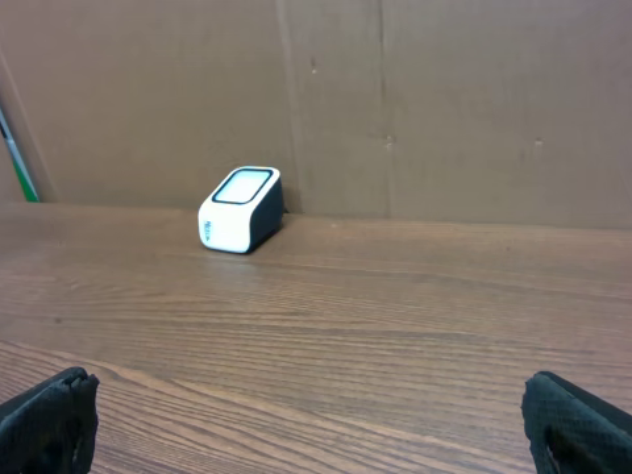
By my estimate, pixel (466, 224) is 601 millimetres from the camera.
Relative to the camera, pixel (368, 369) sits at a depth of 365 millimetres.
distance from pixel (5, 154) to pixel (508, 300) is roughly 1113 millimetres
The distance between the lens and pixel (119, 358) is 415 millimetres.
The image puts pixel (53, 200) at a depth of 1016 millimetres.
The front-to-back separation from pixel (508, 300) back to pixel (429, 170) is 171 millimetres.
Relative to the camera, pixel (5, 154) sits at a depth of 998 millimetres.
distance from pixel (429, 170) to pixel (53, 200) is roughly 889 millimetres
